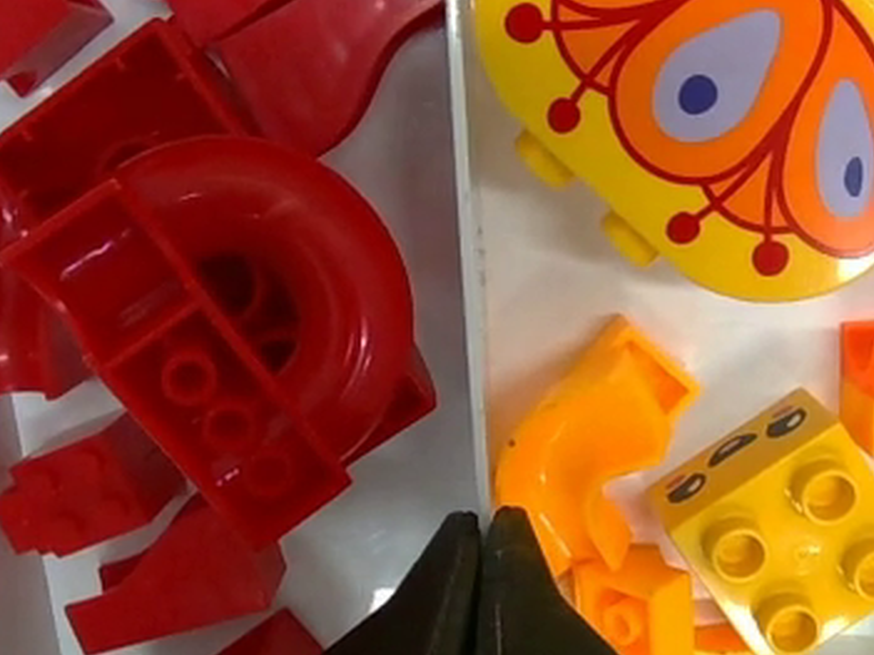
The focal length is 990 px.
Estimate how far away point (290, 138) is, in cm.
13.1
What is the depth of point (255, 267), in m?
0.12
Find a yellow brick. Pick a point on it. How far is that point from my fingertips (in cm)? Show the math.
Where the fingertips would meet: pixel (490, 530), depth ≈ 14.9 cm
Yellow brick: pixel (783, 519), depth ≈ 14.5 cm
Forward = object depth − fingertip depth = 14.5 − 14.9 = -0.4 cm
Right of the fingertips ≈ 4.3 cm
Down from the fingertips ≈ -0.2 cm
Total distance = √(forward² + right² + down²) = √((-0.4)² + 4.3² + (-0.2)²) = 4.3 cm
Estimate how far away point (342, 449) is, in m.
0.12
